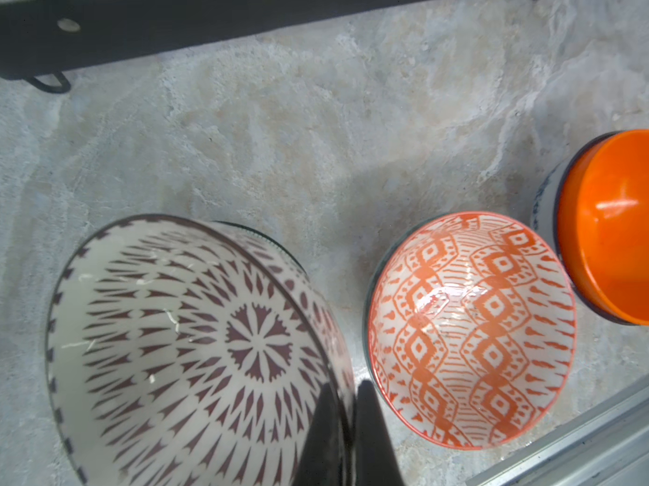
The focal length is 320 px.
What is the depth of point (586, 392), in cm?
25.6
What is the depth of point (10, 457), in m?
0.183
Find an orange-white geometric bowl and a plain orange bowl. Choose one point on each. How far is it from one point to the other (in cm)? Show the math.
Orange-white geometric bowl: pixel (469, 322), depth ≈ 21.3 cm
Plain orange bowl: pixel (638, 216), depth ≈ 22.5 cm
Offset in the image plane ≈ 14.2 cm
Depth offset = 22.5 - 21.3 = 1.2 cm
Straight-line distance = √(offset in the image plane² + depth offset²) = √(14.2² + 1.2²) = 14.3 cm
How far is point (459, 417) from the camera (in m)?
0.178
